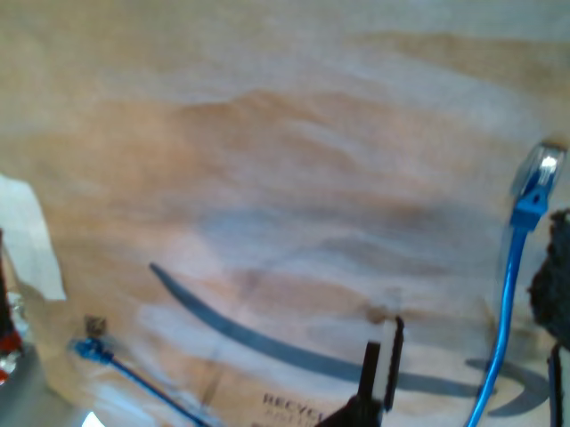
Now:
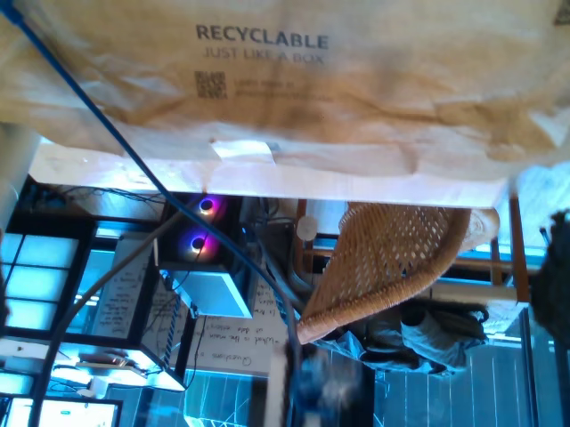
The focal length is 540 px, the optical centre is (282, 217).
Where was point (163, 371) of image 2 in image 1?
out of view
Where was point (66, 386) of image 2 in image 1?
out of view
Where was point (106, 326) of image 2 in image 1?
out of view
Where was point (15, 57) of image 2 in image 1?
[105, 374]
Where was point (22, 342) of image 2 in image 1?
out of view
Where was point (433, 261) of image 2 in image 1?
out of view
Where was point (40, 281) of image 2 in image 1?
out of view
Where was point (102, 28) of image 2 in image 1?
[188, 379]
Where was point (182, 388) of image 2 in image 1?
out of view
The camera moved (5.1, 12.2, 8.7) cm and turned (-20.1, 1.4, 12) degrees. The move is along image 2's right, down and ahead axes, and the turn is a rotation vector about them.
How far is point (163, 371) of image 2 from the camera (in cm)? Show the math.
Match in image 1: out of view, so can't triangulate
Estimated depth: about 171.8 cm
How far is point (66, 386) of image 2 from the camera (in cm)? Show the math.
Match in image 1: out of view, so can't triangulate
Estimated depth: about 201.4 cm
